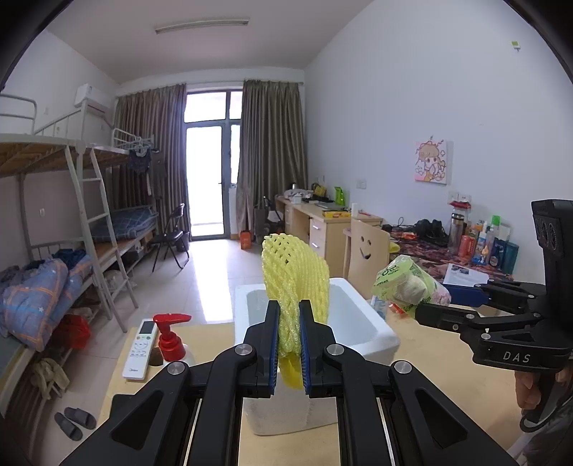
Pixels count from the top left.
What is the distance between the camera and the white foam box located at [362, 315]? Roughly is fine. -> Along the camera's viewing axis, the white foam box located at [362, 315] is 27 centimeters out.
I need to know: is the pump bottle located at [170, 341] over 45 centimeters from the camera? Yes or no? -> no
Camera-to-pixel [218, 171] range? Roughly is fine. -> From where the picture was taken, pixel [218, 171] is about 341 centimeters away.
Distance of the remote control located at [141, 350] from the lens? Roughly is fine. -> Looking through the camera, the remote control located at [141, 350] is about 34 centimeters away.
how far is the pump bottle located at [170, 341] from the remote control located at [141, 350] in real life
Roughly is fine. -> A string stretched from the remote control located at [141, 350] to the pump bottle located at [170, 341] would measure 25 centimeters.
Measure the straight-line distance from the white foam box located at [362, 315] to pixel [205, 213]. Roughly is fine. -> The distance of the white foam box located at [362, 315] from pixel [205, 213] is about 370 centimeters.
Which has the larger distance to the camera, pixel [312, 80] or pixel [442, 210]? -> Out of pixel [312, 80] and pixel [442, 210], the one further from the camera is pixel [312, 80].
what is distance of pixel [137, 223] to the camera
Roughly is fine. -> Pixel [137, 223] has a depth from the camera of 246 centimeters.
